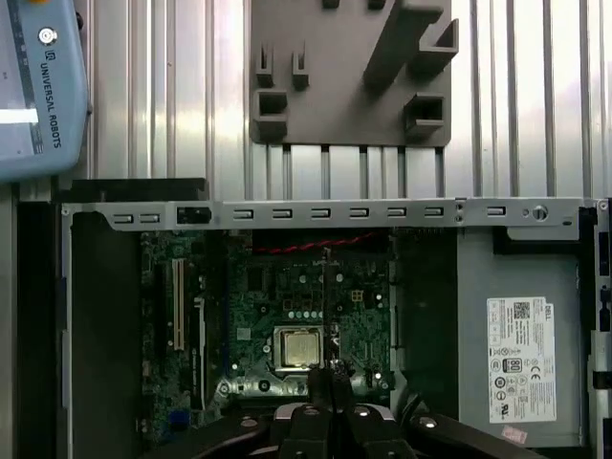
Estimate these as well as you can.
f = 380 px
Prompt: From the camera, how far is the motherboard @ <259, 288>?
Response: 37.1 centimeters

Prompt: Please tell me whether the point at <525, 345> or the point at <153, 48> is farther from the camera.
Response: the point at <153, 48>

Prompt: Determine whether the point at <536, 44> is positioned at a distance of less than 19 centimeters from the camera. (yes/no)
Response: no

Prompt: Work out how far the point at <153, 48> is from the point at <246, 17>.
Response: 10.0 centimeters

